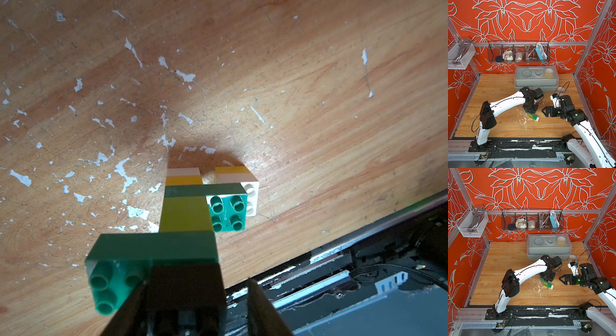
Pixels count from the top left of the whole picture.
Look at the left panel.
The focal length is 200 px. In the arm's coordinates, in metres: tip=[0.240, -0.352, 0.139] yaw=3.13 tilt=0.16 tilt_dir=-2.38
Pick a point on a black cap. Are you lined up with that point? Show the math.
Black cap: pixel (184, 288)
Spot straight below the gripper: (194, 291)
Error right in the image ≈ -0.005 m
Error up in the image ≈ 0.014 m
Image right, in the arm's axes = (cos(yaw), sin(yaw)) = (cos(3.13), sin(3.13)) = (-1.000, 0.012)
Image up, in the arm's axes = (-sin(yaw), cos(yaw)) = (-0.012, -1.000)
Move = error right × image right + error up × image up = -0.005 × (-1.000, 0.012) + 0.014 × (-0.012, -1.000) = (0.005, -0.014) m
New position = tip + move = (0.240, -0.352) + (0.005, -0.014) = (0.245, -0.366) m
Length of the move = √(0.005² + (-0.014)²) = 0.015 m
Lined up (within 0.02 m)? 0.015 < 0.02, so yes
